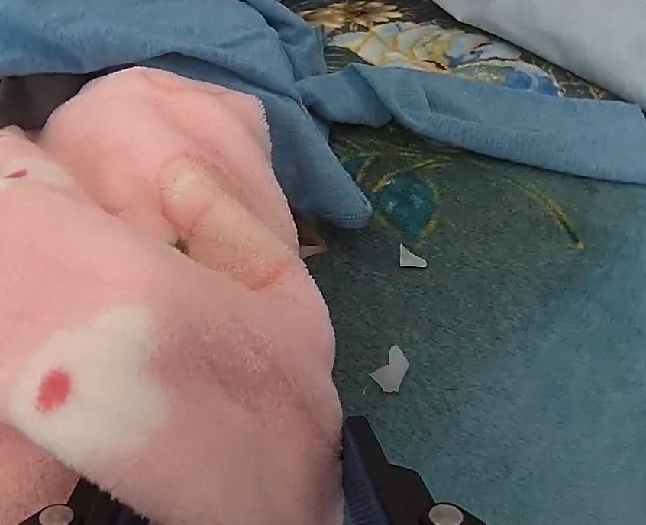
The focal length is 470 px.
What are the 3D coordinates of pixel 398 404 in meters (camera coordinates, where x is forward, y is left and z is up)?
(0.172, -0.030, -0.053)

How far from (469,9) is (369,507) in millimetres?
422

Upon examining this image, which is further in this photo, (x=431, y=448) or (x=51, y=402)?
(x=431, y=448)

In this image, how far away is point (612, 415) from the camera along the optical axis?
6.22 inches

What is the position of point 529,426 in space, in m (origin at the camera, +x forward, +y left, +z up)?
(0.160, -0.081, -0.060)

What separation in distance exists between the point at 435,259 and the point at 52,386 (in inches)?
7.08

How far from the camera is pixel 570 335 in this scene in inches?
7.27

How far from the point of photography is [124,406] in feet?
0.251

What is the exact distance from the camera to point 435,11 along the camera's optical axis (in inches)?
16.84

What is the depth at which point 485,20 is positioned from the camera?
366 mm

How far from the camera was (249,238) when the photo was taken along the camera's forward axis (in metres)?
0.124

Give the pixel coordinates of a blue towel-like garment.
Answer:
[172,20]

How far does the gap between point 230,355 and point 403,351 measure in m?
0.106

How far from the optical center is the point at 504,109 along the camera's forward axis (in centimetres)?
28.7

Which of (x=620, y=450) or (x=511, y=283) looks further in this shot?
(x=511, y=283)

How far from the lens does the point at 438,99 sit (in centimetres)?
28.9

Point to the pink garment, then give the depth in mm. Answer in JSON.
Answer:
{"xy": [96, 364], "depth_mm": 79}

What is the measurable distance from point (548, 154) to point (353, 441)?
0.746 ft

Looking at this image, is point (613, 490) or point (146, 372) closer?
point (146, 372)
